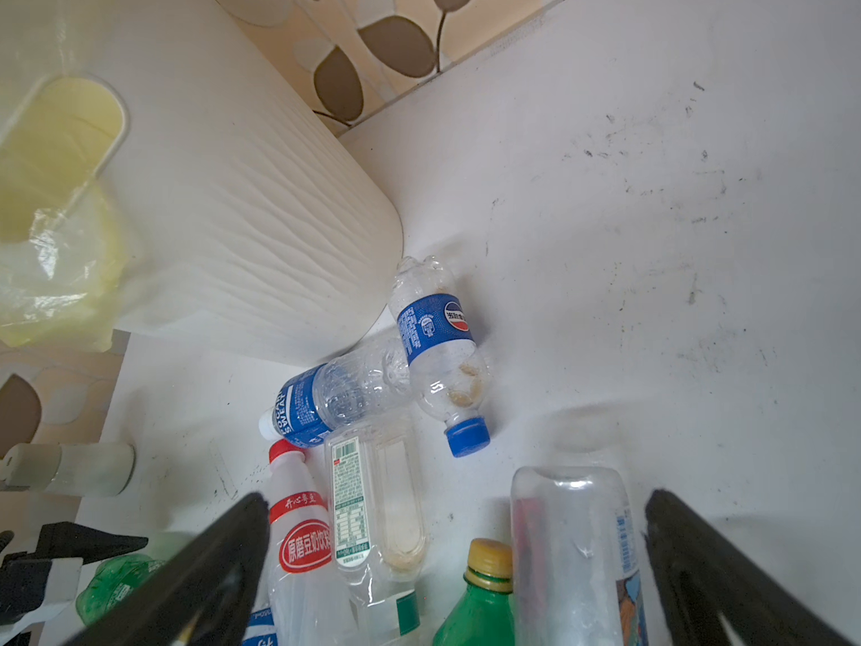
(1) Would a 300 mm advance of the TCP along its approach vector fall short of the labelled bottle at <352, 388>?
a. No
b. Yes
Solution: a. No
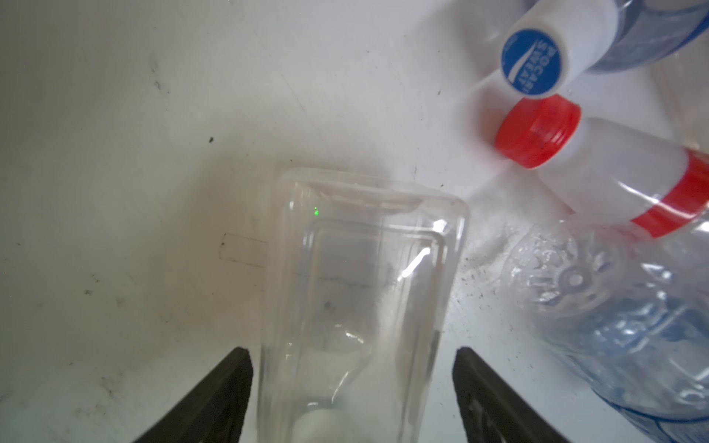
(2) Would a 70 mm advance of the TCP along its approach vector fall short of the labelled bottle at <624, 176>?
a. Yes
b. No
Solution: b. No
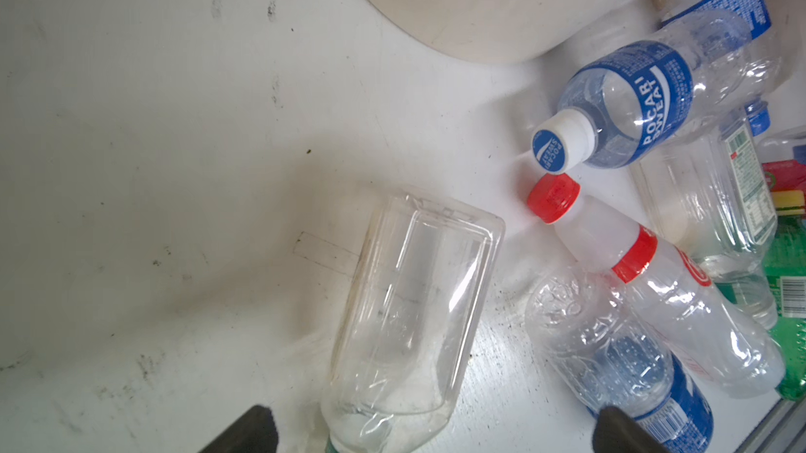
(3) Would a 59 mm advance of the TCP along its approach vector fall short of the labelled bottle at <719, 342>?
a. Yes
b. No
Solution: a. Yes
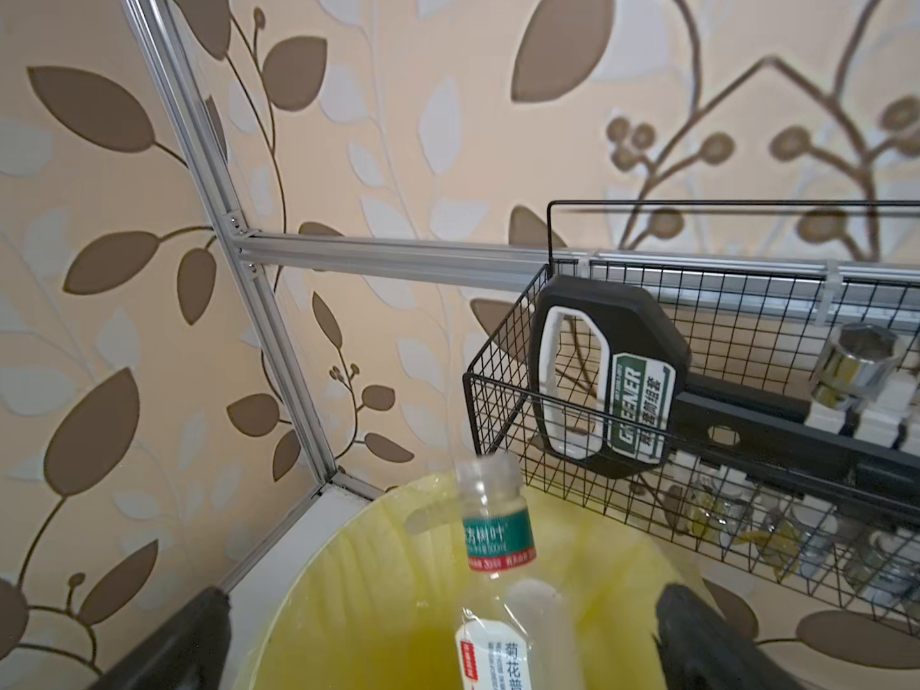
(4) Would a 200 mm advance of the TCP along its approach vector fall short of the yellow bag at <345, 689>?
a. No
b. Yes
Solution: a. No
